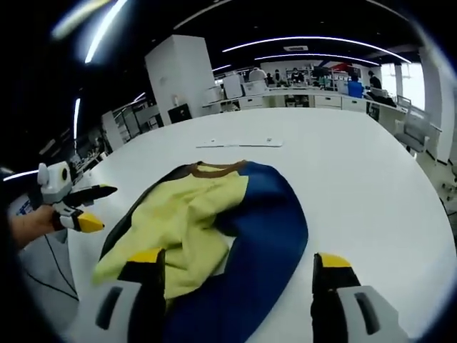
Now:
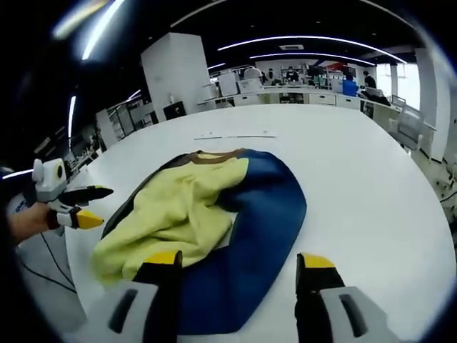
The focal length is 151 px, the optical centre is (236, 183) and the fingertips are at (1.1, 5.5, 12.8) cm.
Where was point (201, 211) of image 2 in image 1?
[196, 237]
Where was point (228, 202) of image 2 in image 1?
[225, 225]
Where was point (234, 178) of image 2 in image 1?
[232, 198]
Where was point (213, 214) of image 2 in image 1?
[208, 239]
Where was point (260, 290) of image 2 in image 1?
[253, 322]
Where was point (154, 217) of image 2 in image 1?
[150, 237]
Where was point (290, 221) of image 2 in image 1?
[290, 249]
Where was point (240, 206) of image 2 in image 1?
[238, 230]
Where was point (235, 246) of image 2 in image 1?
[231, 276]
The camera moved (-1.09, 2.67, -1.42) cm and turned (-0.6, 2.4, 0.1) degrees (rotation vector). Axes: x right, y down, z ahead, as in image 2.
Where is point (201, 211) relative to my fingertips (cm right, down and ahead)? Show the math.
Match in image 1: (196, 237)
Lens distortion: too large to triangulate
Depth by eye: about 17.2 cm
Right of the camera: about -4.1 cm
Down from the camera: about 3.3 cm
Offset = (right, down, depth) - fingertips = (-4.1, 3.3, 17.2) - (1.1, 5.5, 12.8) = (-5.2, -2.2, 4.4) cm
Would closing now pinch that exact spot? no
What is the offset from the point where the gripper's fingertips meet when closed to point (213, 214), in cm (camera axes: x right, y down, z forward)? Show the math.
Match in image 1: (208, 239)
Lens distortion: too large to triangulate
Depth by eye: about 18.3 cm
Right of the camera = (x - centre x) * depth / focal length = (213 - 236) * 18.3 / 151 = -2.8 cm
Down from the camera = (y - centre y) * depth / focal length = (214 - 183) * 18.3 / 151 = 3.8 cm
Offset = (right, down, depth) - fingertips = (-2.8, 3.8, 18.3) - (1.1, 5.5, 12.8) = (-3.9, -1.7, 5.5) cm
Would closing now pinch that exact spot? no
